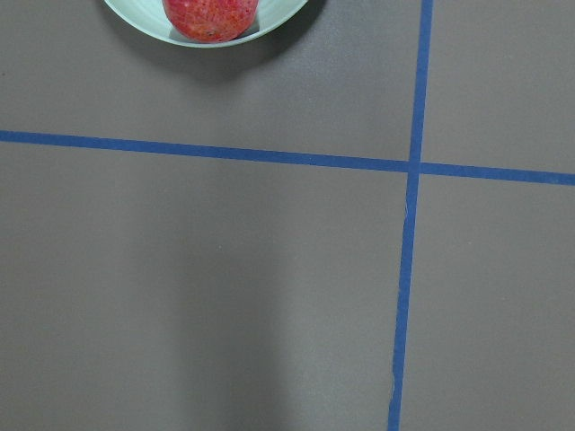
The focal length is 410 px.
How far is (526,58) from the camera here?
371 millimetres

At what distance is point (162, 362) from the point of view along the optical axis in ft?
1.24

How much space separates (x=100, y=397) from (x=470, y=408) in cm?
33.4

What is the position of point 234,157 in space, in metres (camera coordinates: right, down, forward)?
(-0.049, -0.051, 0.378)

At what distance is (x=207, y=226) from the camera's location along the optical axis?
0.38 m

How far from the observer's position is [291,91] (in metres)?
0.38

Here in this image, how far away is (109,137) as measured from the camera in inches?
15.05

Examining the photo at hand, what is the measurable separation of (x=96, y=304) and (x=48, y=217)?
92mm

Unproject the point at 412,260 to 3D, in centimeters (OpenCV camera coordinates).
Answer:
(11.2, 4.2, 37.1)

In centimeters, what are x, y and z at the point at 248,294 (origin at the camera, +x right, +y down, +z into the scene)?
(-3.6, 7.3, 37.6)

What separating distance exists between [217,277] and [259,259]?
41mm

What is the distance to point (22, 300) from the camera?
0.38 metres

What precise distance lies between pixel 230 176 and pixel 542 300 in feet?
0.98

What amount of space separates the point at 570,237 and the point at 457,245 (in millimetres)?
100

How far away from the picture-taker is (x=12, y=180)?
1.261 feet

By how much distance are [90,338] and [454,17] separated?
44.2 centimetres

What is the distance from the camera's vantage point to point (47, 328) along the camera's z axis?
381 millimetres

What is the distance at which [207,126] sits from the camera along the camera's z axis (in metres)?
0.38
